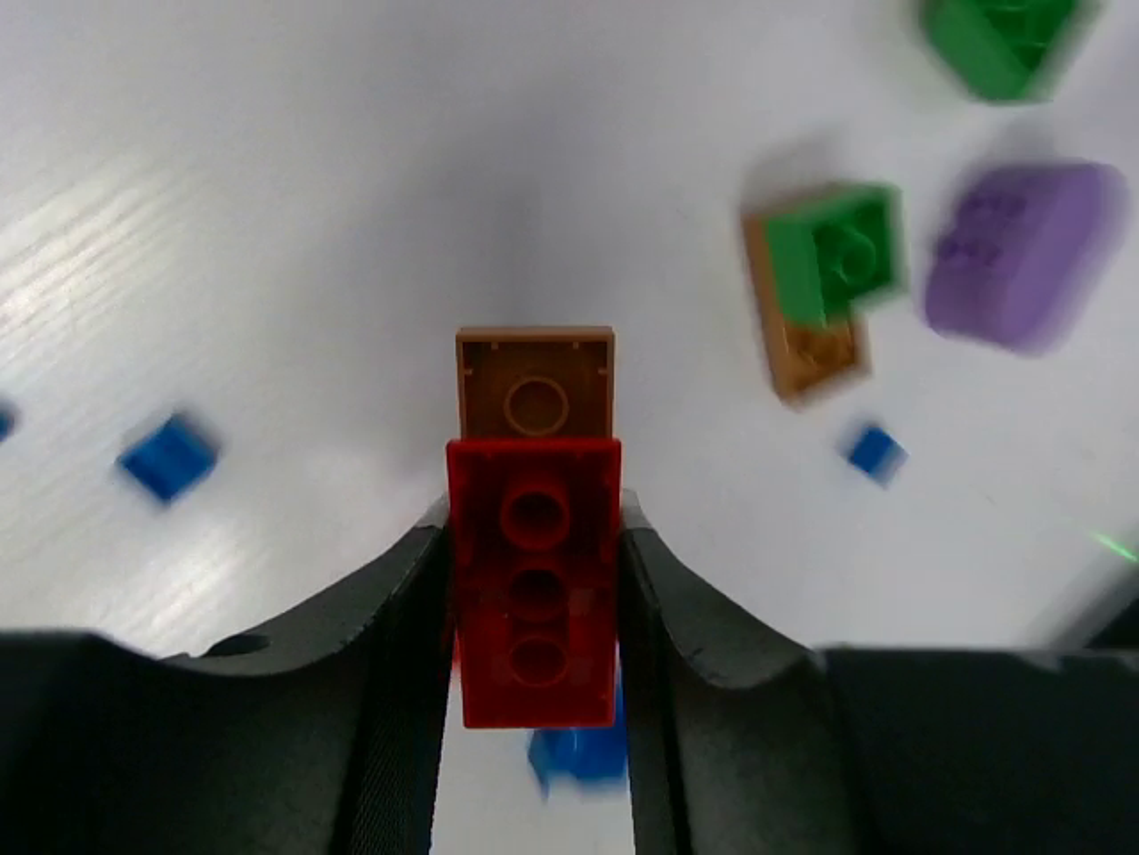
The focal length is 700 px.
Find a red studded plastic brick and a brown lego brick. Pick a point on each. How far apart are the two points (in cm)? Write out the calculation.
Red studded plastic brick: pixel (536, 503), depth ≈ 13.3 cm
Brown lego brick: pixel (531, 382), depth ≈ 13.7 cm
Difference in the image plane ≈ 2.3 cm
Depth difference = 13.7 - 13.3 = 0.4 cm
Straight-line distance = √(difference in the image plane² + depth difference²) = √(2.3² + 0.4²) = 2.3 cm
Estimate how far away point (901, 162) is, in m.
0.22
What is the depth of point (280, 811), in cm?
6.1
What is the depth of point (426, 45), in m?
0.16
